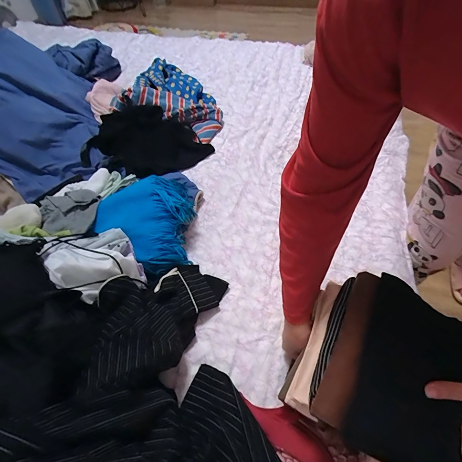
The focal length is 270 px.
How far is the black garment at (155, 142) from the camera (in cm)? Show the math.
Opposite edges: (99, 127), (214, 153)
Physical size ~ 33.5 cm
Size in the image = sqrt((214 - 99)**2 + (153 - 127)**2) = 118 px
Distance = focal length * physical size / size in the image = 270 * 33.5 / 118 = 76.7 cm
